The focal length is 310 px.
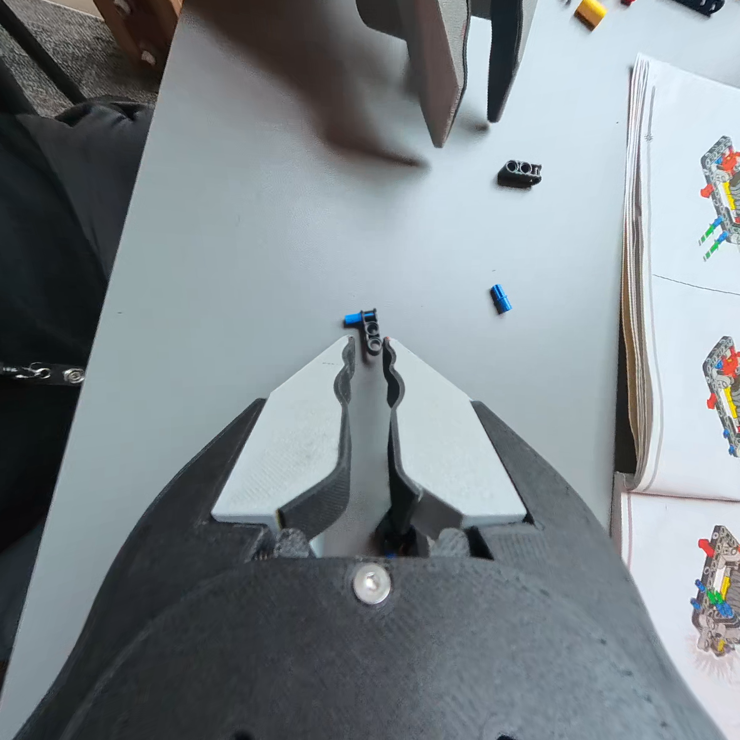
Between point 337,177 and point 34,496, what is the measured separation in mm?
275

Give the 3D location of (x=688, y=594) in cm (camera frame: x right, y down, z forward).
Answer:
(18.3, 12.8, 17.8)

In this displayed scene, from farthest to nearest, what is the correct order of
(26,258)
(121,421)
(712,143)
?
(712,143), (26,258), (121,421)

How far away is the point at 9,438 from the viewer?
0.17m

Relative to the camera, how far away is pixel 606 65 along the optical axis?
7.48 inches

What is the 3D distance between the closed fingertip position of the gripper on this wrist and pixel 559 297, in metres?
0.12

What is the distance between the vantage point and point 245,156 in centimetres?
15.3

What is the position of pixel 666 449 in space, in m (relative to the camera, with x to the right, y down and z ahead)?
(0.158, 0.042, 0.166)

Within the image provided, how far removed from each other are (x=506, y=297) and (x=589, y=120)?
126mm

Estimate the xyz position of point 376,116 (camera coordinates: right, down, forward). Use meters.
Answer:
(0.003, -0.135, 0.165)

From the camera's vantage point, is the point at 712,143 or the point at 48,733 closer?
the point at 48,733

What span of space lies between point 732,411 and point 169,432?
31.1 cm

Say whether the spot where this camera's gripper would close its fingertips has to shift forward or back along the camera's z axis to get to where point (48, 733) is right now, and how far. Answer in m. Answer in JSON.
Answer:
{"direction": "back", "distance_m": 0.114}

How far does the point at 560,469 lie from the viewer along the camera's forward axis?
0.17m

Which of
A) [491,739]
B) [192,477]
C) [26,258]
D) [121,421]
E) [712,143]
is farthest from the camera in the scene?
[712,143]

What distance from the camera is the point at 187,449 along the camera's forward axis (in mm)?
144

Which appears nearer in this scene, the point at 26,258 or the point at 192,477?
the point at 192,477

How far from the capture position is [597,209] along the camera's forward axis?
0.608ft

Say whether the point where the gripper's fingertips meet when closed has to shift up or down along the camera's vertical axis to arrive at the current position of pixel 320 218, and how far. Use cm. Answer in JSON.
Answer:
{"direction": "up", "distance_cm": 6.3}

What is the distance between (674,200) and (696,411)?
0.420ft

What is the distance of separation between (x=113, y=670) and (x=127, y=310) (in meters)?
0.14

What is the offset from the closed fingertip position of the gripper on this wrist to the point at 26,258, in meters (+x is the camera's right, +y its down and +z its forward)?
(-0.196, -0.050, 0.025)

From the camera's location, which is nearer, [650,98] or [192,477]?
[192,477]

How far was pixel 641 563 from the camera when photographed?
0.570ft

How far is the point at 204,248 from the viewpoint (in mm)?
148

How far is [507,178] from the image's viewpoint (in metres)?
0.17

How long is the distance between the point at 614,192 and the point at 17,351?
355 millimetres
